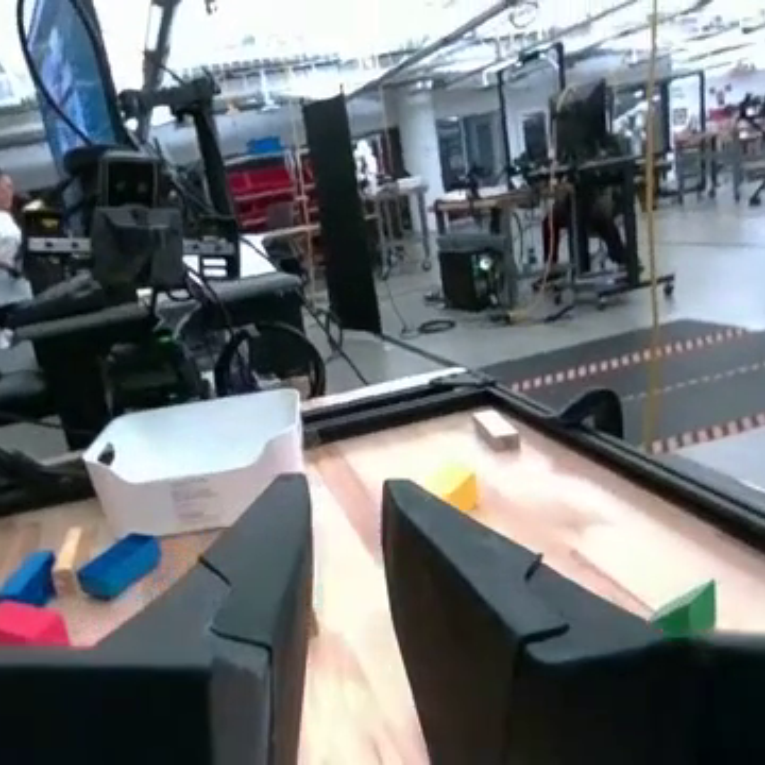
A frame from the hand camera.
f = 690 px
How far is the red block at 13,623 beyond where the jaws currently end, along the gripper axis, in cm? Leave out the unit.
27.5

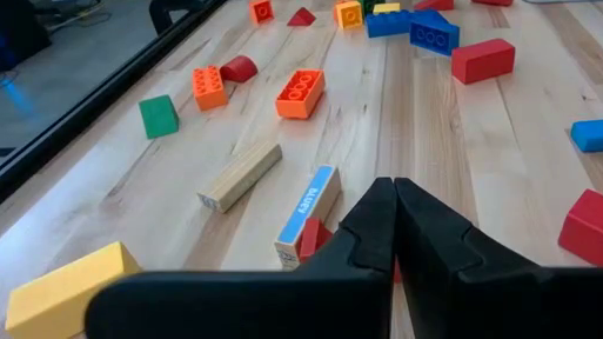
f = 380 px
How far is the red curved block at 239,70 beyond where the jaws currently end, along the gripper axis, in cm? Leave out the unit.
36.2

